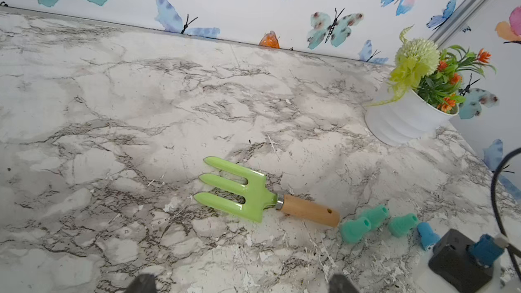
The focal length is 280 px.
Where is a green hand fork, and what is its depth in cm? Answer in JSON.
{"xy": [260, 199], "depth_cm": 36.0}
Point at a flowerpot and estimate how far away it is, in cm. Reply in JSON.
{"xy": [406, 118], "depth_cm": 49.3}
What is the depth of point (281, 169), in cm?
41.1
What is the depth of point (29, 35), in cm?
38.7
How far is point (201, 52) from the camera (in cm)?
50.8
